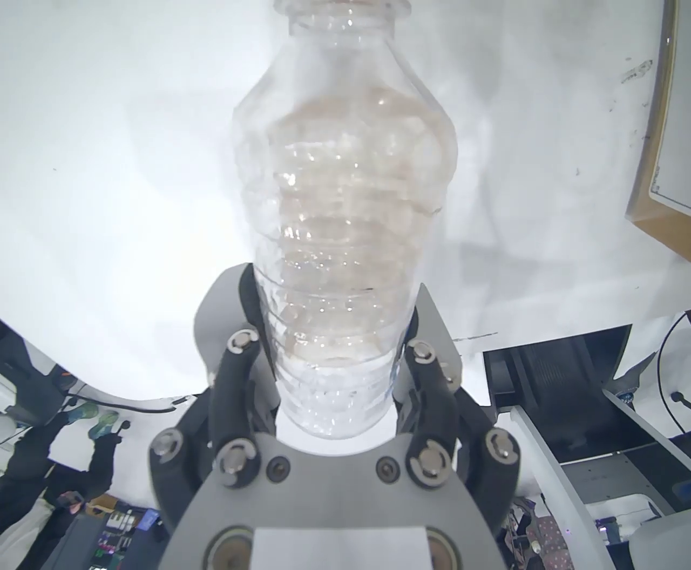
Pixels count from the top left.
Operator: Depth estimate for the point at 597,289, please. No need to be exact.
Robot: 14 cm.
Operator: The white table at 107,161 is how far from the camera? No need to be exact.
Robot: 11 cm.
Operator: How far away does the point at 491,194 sit from the point where this was shot? No need to be exact.
Robot: 11 cm.
Operator: Can you tell me which is farther away, the point at 505,259 or the point at 270,60?
Robot: The point at 505,259.
